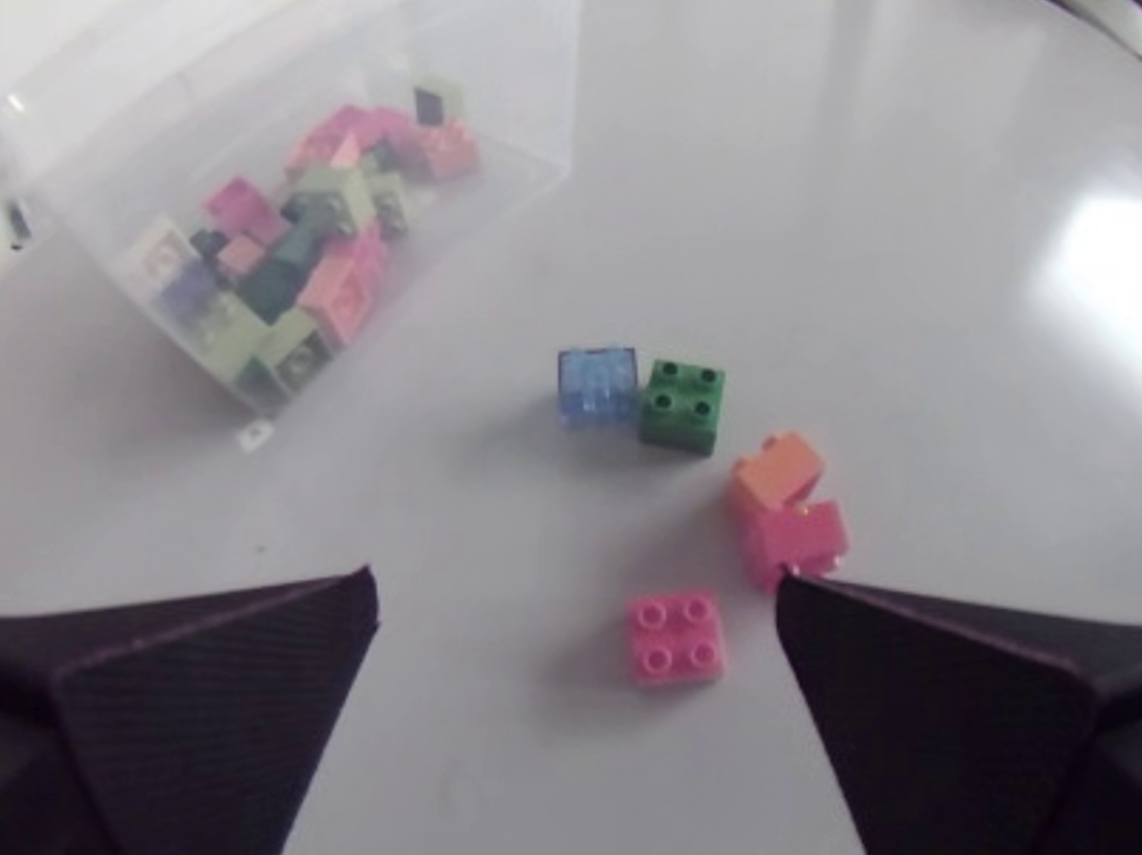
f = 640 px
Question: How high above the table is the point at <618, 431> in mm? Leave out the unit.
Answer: 0

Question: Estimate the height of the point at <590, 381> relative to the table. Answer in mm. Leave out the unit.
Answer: 29

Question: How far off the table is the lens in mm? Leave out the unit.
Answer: 242

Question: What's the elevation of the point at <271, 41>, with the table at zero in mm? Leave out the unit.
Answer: 171

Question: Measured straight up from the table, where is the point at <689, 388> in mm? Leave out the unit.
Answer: 19

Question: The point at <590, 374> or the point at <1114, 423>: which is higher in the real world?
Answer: point at <590, 374>

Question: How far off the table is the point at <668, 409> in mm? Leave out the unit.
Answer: 22

